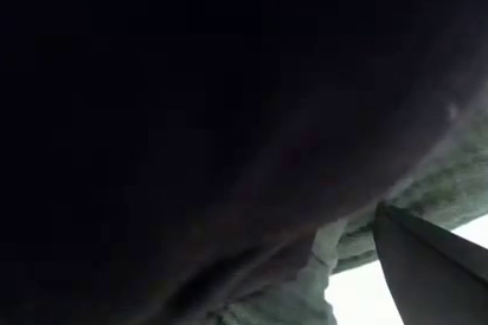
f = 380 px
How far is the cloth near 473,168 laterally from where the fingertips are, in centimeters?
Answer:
5.6 right
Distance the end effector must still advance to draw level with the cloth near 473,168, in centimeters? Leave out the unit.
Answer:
0.7
